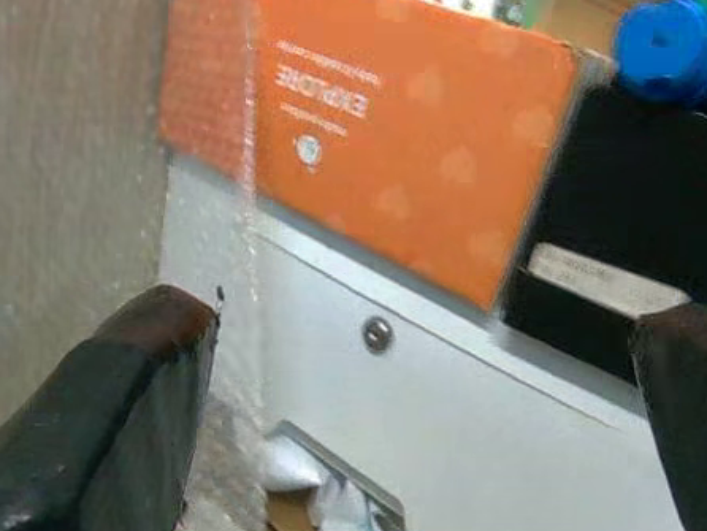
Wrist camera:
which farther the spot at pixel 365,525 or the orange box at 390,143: the spot at pixel 365,525
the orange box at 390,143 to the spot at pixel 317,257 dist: 87 millimeters
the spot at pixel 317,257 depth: 390 millimeters
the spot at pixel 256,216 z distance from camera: 401 millimeters
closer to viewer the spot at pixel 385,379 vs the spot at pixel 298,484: the spot at pixel 385,379
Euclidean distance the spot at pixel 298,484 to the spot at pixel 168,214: 211 millimeters
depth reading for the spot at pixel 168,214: 446 millimeters
